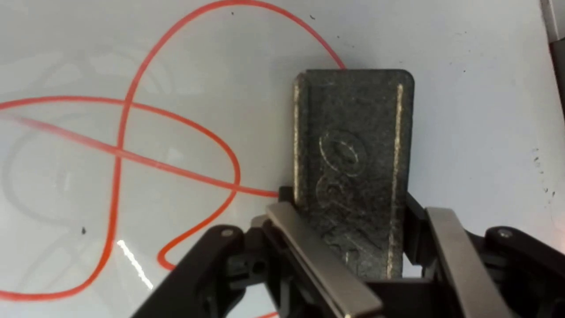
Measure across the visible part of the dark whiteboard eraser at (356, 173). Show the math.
True size ~ 4.8 cm
Endpoints: (293, 172), (407, 174)
Apparent size = sqrt((407 - 293)**2 + (174 - 172)**2) = 114 px
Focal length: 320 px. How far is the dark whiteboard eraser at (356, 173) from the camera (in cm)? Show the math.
Depth = focal length * true size / apparent size = 320 * 4.8 / 114 = 13.5 cm
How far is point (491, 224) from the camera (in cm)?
21.9
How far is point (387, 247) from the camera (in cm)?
13.9
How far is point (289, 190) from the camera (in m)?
0.157
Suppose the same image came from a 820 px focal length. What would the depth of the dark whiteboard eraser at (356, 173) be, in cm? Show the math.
Depth = focal length * true size / apparent size = 820 * 4.8 / 114 = 34.5 cm
